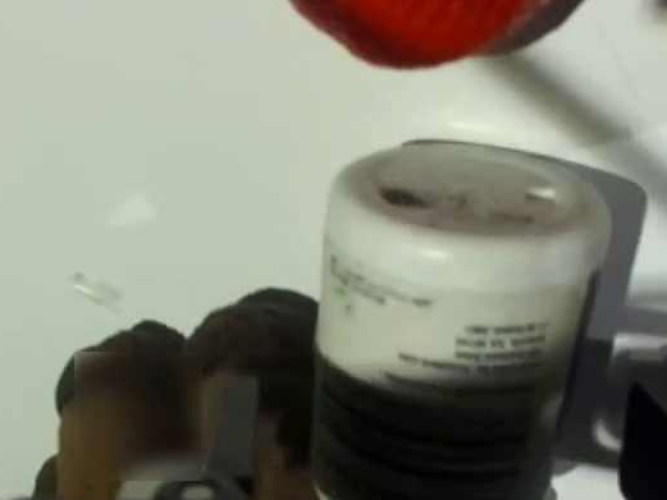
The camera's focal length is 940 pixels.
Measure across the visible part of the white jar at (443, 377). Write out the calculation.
Physical span ≈ 4.4 cm
Opposite edges: (315, 335), (562, 417)
Span in pixels = √((562 - 315)² + (417 - 335)²) = 260 px
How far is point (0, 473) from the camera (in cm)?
28.1
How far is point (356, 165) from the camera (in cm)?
15.7
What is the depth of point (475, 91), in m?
0.171
